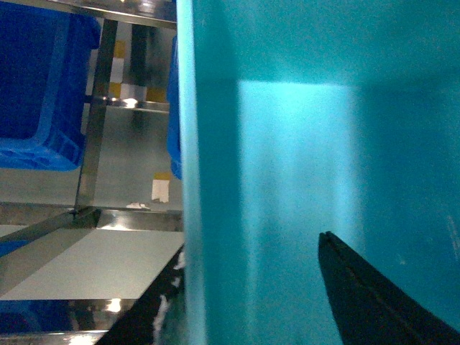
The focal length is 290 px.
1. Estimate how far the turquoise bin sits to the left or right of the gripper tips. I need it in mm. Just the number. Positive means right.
46
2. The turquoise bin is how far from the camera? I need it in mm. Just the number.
182
